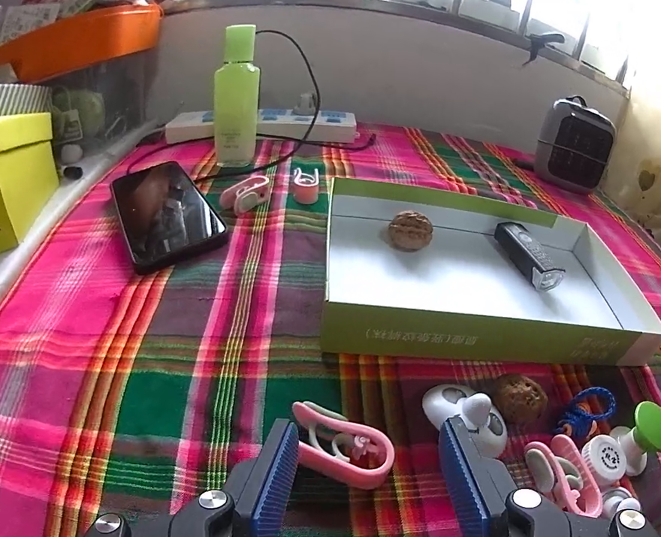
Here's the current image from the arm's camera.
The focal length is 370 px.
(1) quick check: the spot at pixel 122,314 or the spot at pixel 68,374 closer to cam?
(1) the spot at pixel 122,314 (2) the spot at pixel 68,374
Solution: 2
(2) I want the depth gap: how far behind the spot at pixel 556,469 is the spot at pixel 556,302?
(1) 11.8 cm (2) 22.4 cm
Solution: 1
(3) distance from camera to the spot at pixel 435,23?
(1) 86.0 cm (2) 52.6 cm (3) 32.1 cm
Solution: 2
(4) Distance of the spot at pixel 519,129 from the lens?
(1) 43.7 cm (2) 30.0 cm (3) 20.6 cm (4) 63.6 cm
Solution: 4
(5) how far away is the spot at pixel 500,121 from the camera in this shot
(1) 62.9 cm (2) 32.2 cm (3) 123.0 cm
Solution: 1
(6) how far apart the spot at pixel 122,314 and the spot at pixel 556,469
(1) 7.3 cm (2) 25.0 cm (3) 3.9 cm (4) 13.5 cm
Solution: 2
